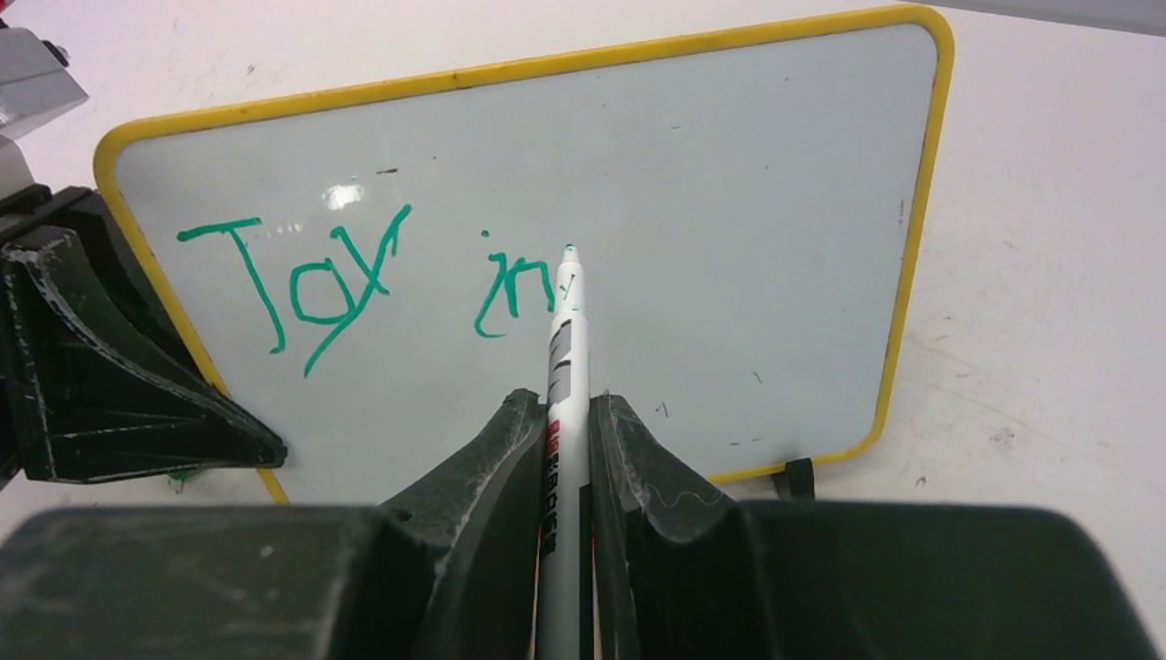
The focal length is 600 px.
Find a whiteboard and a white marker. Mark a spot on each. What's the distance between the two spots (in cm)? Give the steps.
Whiteboard: at (349, 220), depth ≈ 21.8 cm
White marker: at (568, 439), depth ≈ 12.5 cm
Difference in the image plane ≈ 10.3 cm
Depth difference = 21.8 - 12.5 = 9.3 cm
Straight-line distance = √(difference in the image plane² + depth difference²) = √(10.3² + 9.3²) = 13.9 cm
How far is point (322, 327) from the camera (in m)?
0.238
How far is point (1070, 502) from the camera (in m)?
0.311
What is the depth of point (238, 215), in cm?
21.2
